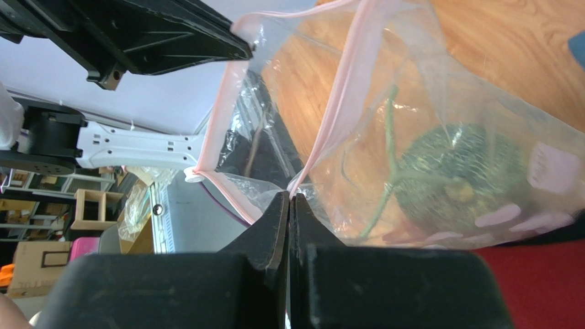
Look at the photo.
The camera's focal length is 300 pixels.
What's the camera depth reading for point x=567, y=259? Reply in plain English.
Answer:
Close to 26.4 centimetres.
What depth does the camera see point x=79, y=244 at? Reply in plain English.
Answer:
307.4 centimetres, roughly.
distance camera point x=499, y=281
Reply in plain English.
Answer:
29.6 centimetres or so.
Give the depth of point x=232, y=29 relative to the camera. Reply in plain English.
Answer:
That's 18.7 centimetres.
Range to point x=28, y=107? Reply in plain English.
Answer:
41.6 centimetres, roughly.
